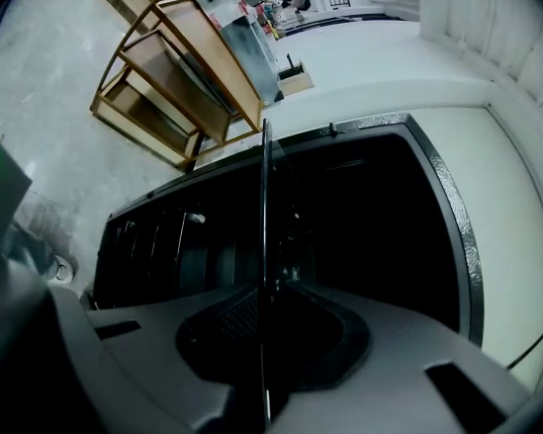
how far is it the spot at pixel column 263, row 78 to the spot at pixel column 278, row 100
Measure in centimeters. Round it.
17
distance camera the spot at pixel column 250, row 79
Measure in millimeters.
626
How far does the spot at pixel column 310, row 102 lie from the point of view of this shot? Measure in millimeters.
781
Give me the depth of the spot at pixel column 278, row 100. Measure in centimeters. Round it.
77
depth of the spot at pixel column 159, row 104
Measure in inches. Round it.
26
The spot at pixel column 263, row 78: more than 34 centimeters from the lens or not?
Yep
